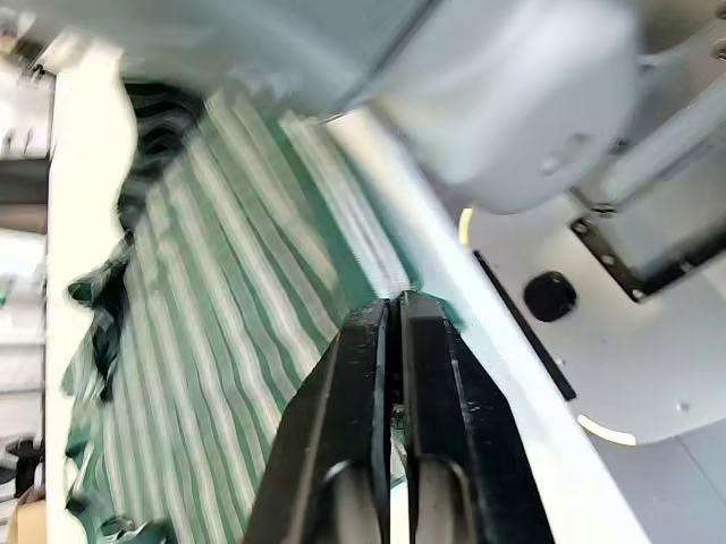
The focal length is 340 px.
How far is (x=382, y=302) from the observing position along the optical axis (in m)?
0.10

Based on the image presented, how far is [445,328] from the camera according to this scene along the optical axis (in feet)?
0.23

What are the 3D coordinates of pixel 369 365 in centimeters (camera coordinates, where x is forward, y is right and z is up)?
(6.2, -0.1, -1.4)

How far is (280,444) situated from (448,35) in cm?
11.6

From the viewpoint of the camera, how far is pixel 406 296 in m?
0.09

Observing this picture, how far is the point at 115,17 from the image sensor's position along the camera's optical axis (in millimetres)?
89

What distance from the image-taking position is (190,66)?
103 millimetres

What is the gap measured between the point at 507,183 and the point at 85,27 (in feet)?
0.47

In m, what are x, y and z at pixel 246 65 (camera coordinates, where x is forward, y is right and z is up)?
(0.099, -0.037, 0.065)

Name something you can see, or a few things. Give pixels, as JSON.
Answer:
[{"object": "striped hem", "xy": [387, 263]}]

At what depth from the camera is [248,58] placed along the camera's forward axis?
0.319 ft

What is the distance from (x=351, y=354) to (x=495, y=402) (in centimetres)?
2.6

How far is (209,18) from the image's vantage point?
0.288ft

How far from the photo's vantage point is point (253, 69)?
0.10m

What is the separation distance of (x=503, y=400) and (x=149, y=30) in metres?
0.13
